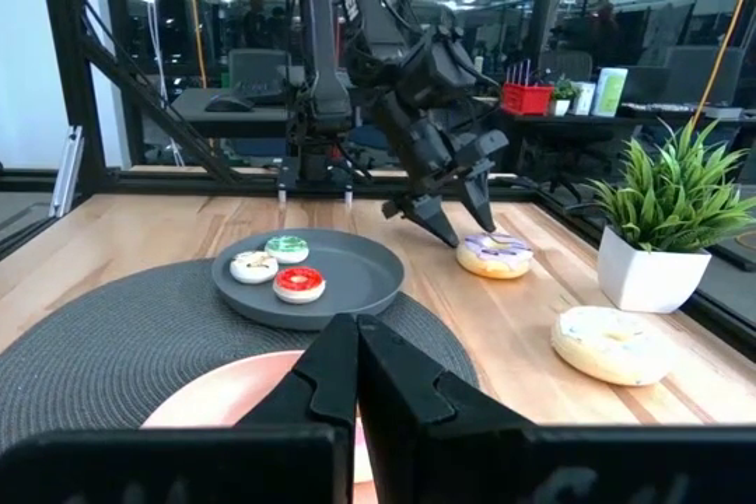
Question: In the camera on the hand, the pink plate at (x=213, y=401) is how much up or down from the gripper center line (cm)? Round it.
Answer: Down by 13 centimeters

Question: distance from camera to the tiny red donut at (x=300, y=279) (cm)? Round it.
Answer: 44 centimeters

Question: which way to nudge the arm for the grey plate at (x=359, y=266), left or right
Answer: Right

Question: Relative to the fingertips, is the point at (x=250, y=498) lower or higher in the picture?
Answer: Lower

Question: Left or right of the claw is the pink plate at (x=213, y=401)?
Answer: Left

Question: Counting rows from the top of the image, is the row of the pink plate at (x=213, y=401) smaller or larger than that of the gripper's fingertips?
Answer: Larger

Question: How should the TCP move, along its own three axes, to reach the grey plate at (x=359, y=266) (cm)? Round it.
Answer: Right by 4 centimeters, down by 14 centimeters and forward by 37 centimeters

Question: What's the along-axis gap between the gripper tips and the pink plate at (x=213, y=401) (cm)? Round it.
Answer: 14 centimeters

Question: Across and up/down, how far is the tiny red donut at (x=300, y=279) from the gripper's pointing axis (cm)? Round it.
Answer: Left by 2 centimeters and down by 12 centimeters

